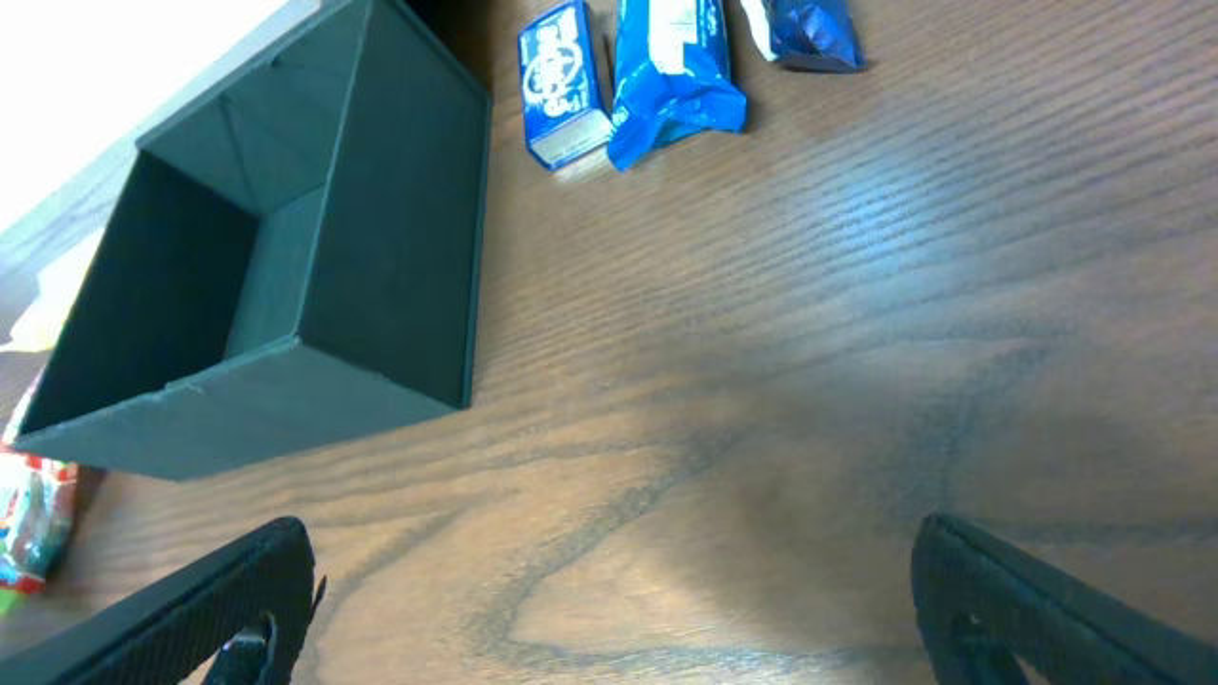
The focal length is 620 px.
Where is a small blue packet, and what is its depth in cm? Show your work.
Location: (678, 97)
Edges: (617, 84), (731, 84)
Size in pixels = 731 - 617 = 114 px
True size: about 4.2 cm
Distance from the camera = focal length * true size / size in pixels = 620 * 4.2 / 114 = 22.8 cm
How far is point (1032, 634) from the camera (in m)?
0.066
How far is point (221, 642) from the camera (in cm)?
7.7
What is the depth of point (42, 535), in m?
0.365
